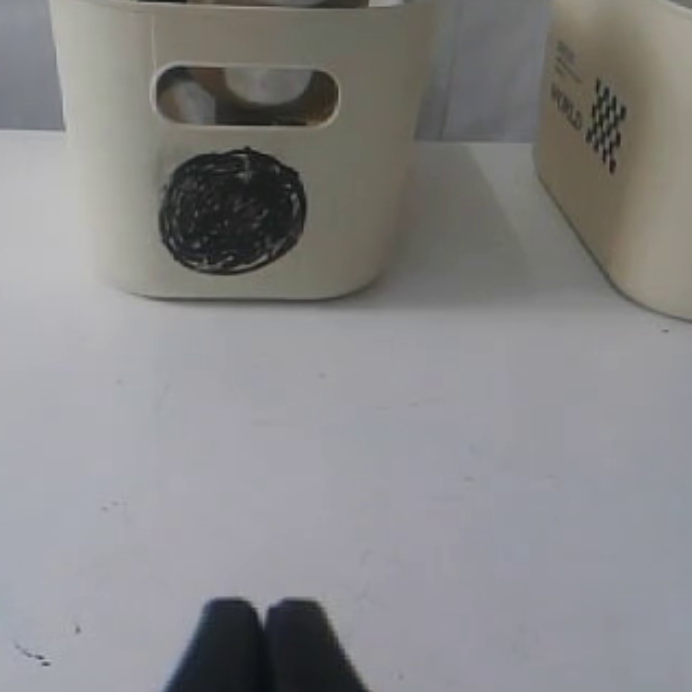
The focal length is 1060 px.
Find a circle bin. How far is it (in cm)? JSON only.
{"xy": [200, 211], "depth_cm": 47.9}
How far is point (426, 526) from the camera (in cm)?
38.8
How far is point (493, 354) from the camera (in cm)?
48.9
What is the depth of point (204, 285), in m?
0.505
